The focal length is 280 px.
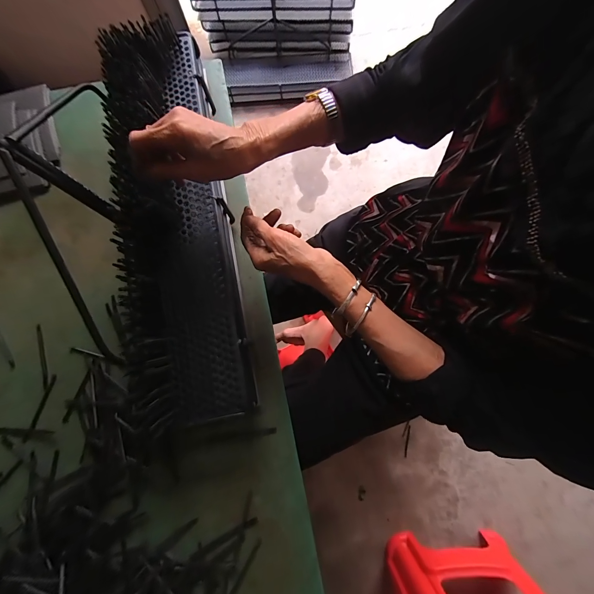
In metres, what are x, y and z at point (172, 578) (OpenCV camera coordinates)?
(-0.171, 0.387, 0.389)

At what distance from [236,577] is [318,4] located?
5.245 ft

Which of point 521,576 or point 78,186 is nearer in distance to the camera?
point 78,186

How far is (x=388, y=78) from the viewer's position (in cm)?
32.3

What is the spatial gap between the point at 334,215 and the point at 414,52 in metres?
0.831

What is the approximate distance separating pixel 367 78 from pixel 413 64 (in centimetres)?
7.1

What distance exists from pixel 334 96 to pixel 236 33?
47.72 inches

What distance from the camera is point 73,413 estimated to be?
0.444 m

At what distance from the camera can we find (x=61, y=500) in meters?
0.417

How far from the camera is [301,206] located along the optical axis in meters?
1.165

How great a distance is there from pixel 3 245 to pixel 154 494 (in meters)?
0.504

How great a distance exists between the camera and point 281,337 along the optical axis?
0.943 metres

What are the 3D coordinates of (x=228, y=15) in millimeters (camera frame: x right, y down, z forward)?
(-264, -1102, 1082)

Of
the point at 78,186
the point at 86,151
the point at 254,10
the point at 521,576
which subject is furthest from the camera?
the point at 254,10

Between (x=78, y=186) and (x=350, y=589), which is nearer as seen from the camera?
(x=78, y=186)

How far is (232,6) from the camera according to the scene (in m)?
1.053

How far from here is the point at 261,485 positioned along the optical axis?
1.387 feet

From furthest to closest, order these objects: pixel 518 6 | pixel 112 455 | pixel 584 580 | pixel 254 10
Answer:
pixel 254 10, pixel 584 580, pixel 112 455, pixel 518 6

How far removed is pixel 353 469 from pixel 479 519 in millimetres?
426

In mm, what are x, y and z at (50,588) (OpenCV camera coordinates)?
(-326, 386, 377)

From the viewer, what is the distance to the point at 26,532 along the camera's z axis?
1.338 ft

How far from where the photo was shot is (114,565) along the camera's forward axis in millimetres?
387

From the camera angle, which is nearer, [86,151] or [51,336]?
[51,336]
